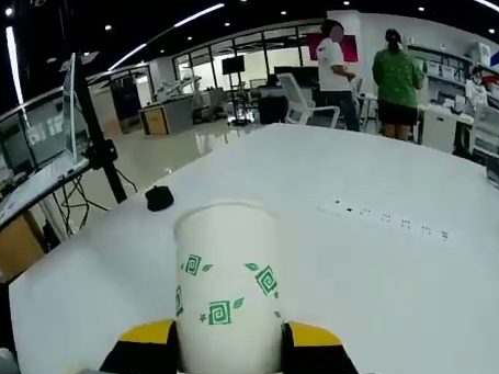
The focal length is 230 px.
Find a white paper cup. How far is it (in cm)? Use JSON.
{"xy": [229, 247], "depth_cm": 10.3}
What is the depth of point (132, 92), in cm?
532.9
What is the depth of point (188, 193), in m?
0.554
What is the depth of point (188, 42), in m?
4.890
